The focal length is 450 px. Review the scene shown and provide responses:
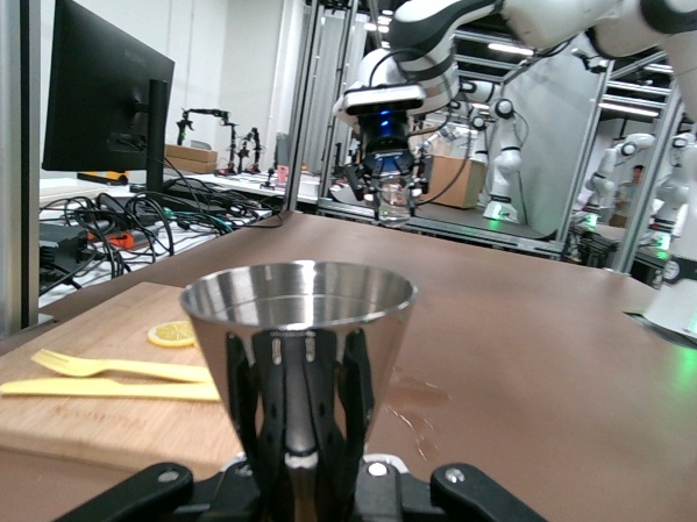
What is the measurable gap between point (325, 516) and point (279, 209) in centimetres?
155.2

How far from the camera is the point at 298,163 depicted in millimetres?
1574

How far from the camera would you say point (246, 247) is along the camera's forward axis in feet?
3.226

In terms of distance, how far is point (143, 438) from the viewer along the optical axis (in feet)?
1.020

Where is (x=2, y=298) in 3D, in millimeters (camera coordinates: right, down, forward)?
(-327, 35, 422)

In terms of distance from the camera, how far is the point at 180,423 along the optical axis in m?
0.334

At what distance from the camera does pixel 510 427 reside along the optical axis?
0.441m

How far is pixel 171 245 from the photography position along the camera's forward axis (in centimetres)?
85.2

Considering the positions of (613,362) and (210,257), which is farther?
(210,257)

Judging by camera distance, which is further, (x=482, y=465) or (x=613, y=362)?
(x=613, y=362)

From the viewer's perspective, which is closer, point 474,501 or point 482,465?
point 474,501

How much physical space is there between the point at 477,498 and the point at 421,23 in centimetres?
64.2

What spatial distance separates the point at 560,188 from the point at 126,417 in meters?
2.373

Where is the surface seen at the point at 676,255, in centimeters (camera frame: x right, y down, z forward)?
(63.7, -1.1, 86.7)

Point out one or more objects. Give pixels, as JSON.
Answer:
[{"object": "glass", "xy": [395, 200]}]

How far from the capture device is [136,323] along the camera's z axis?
1.591 ft

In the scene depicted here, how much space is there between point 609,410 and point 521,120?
8.517 ft

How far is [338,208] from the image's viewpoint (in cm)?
211.2
